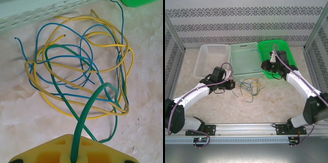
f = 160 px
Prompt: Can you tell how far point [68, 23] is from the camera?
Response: Point [68, 23] sits about 24.5 centimetres away.

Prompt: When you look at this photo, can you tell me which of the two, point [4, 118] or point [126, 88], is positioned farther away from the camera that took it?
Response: It's point [126, 88].

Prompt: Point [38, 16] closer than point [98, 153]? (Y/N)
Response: N

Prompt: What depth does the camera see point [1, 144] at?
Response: Approximately 17.4 centimetres.

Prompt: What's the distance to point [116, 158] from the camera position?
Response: I'd estimate 6.6 centimetres.

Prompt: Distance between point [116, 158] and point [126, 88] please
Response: 23.1 centimetres or so.

